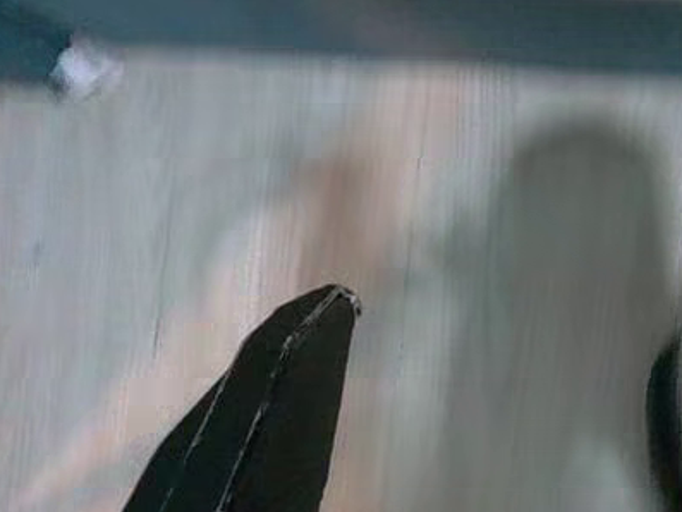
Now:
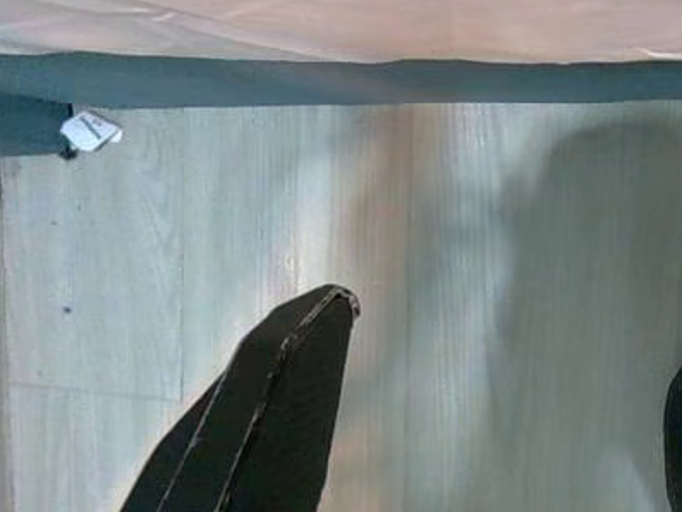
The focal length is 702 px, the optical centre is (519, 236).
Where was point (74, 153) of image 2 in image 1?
[67, 88]
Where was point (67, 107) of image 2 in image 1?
[66, 35]
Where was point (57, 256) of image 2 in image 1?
[33, 194]
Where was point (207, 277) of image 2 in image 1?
[196, 229]
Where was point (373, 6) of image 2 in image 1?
out of view
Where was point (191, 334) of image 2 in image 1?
[172, 287]
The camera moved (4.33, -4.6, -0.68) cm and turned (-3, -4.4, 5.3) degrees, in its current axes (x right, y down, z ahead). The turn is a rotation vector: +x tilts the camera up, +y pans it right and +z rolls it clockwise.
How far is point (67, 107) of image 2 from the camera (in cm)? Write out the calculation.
Match in image 1: (66, 35)
Lens distortion: small
With the camera's turn undone = (66, 35) rotated by (3, 4.4, -5.3) degrees = (116, 44)
Shift in y = 44 - 107 = -63 px
Pixels from centre = 44 - 236 = -192 px
Depth = (focal length * move down - pixels from centre * move ahead) / shift = (702 * (-4.6) - (-192) * (-0.68)) / (-63) = (-3229.2 - 130.56) / (-63) = -3359.76 / (-63) = 53.3 cm
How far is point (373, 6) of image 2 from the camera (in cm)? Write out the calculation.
Match in image 1: out of view, so can't triangulate
Estimated depth: about 22.0 cm
